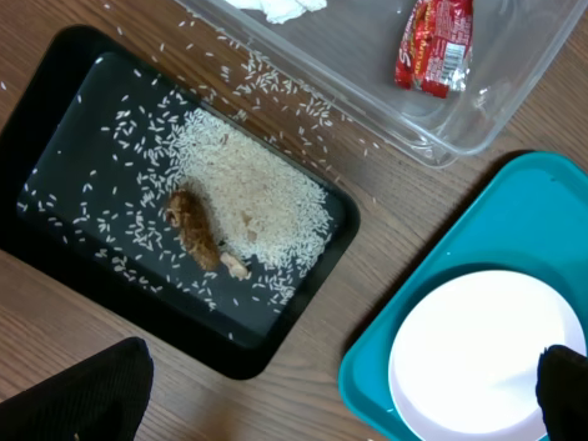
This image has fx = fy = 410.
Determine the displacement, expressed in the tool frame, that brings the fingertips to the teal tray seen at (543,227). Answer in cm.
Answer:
right by 18.3 cm, then down by 10.3 cm, then forward by 26.6 cm
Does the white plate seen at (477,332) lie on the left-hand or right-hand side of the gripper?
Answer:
right
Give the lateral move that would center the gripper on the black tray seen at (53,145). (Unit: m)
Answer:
left by 0.250 m
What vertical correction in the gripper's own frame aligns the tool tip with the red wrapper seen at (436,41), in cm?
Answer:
up by 5.6 cm
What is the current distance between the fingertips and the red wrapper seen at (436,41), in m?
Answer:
around 0.293 m
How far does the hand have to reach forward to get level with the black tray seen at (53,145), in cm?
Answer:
around 26.0 cm
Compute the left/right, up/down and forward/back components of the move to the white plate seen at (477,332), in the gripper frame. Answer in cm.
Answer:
right by 12.4 cm, then down by 19.7 cm, then forward by 22.9 cm
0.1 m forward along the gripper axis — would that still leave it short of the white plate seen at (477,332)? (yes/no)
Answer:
yes
